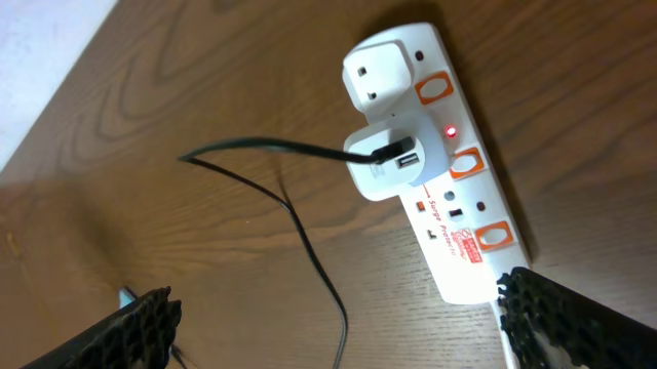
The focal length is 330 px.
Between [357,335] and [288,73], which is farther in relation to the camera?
[357,335]

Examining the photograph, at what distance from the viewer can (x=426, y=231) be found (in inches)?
9.71

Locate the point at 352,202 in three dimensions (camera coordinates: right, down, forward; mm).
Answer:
(25, 18, 304)

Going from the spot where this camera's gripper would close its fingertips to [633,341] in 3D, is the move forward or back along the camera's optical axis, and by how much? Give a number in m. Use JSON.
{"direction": "back", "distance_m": 0.039}

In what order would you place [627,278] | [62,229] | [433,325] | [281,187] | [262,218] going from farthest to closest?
[62,229] > [262,218] > [281,187] > [433,325] > [627,278]

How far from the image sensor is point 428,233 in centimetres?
24.6

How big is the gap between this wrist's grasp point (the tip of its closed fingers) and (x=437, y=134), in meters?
0.136

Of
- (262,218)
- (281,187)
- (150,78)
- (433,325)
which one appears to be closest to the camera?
(433,325)

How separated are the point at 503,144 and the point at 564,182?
0.045 meters

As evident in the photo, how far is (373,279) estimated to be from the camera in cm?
31.6

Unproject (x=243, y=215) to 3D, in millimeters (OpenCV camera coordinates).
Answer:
(-94, 38, 386)

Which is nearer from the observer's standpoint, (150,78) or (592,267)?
(592,267)

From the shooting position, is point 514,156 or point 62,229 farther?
point 62,229

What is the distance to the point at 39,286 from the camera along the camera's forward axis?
0.900m

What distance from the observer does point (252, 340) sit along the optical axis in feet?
1.475

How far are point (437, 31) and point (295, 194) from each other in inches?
7.61

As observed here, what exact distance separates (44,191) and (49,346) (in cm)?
62.9

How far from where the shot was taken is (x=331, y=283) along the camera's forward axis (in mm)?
345

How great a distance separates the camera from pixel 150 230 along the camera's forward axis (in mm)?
506

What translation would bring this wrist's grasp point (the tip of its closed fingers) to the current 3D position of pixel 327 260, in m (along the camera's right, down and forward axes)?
(0.003, 0.044, 0.244)

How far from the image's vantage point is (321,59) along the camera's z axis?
11.03 inches

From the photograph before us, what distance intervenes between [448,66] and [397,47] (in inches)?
1.37

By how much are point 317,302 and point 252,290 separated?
0.100 m

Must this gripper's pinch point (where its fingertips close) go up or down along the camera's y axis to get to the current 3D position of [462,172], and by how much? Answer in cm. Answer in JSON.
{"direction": "up", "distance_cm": 4.2}

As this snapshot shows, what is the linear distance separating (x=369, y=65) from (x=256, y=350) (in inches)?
15.78

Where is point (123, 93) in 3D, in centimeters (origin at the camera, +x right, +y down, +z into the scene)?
(-26.9, -11.9, 44.1)

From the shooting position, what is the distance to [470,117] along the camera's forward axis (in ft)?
0.727
